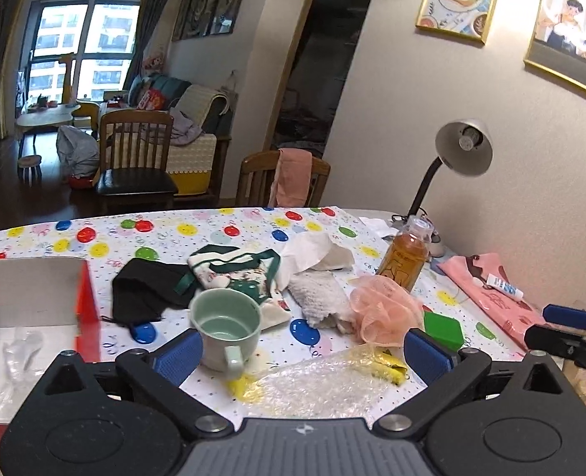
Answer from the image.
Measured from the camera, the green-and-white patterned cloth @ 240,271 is 0.481 m away.
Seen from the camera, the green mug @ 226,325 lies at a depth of 0.392 m.
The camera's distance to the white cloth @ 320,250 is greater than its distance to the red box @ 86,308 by 0.313 m.
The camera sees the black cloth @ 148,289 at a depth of 0.417 m.
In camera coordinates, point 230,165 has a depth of 2.251 m.
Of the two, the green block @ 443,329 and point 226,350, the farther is the green block @ 443,329.
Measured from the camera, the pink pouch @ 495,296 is 0.669 m away.
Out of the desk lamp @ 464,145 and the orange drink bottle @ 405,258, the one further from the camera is the desk lamp.
